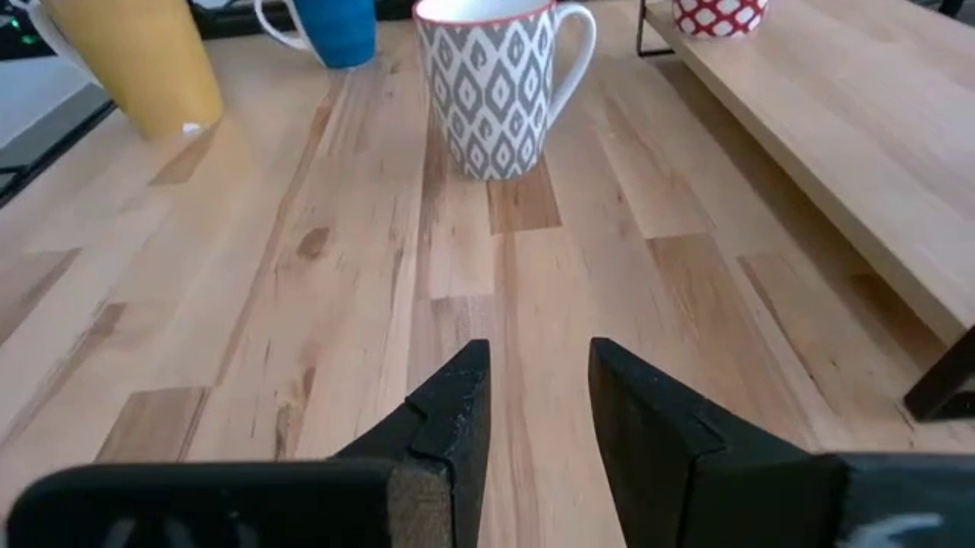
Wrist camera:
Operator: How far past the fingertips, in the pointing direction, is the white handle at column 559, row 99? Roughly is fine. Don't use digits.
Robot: Two hundred seventy-one millimetres.
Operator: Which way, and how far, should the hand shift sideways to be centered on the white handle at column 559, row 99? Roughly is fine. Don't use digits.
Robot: Thirty-three millimetres right.
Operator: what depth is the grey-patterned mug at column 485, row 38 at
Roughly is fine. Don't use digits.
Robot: Two hundred sixty-eight millimetres.
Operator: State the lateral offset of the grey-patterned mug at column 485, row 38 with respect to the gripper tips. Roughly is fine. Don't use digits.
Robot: Seventeen millimetres left.
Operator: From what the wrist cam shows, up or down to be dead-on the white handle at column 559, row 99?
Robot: Up.
